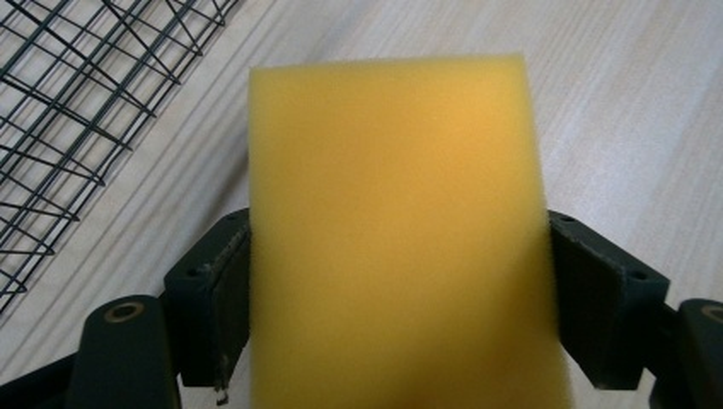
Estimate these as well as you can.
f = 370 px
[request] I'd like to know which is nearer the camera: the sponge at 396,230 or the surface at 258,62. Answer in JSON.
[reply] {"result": "sponge at 396,230"}
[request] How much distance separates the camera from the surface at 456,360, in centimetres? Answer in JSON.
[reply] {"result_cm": 7.6}
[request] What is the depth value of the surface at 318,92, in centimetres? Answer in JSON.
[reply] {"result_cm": 8.4}
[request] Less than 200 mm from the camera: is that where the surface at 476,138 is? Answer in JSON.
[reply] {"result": true}
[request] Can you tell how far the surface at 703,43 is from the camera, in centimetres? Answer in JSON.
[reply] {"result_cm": 13.4}
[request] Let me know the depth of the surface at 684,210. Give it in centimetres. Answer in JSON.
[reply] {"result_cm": 12.4}
